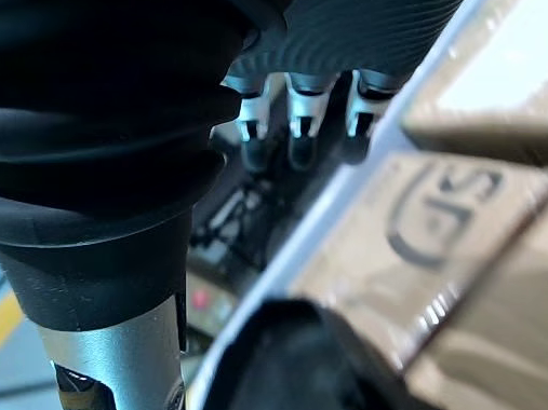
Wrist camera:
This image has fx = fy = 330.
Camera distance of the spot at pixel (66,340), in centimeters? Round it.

7 cm

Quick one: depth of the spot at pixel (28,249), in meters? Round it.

0.06 m

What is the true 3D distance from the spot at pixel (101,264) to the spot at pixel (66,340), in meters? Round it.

0.02 m

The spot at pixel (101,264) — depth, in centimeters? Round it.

7 cm

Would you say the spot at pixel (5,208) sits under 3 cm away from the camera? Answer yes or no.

no

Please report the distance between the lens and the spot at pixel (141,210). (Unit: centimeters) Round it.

6 cm

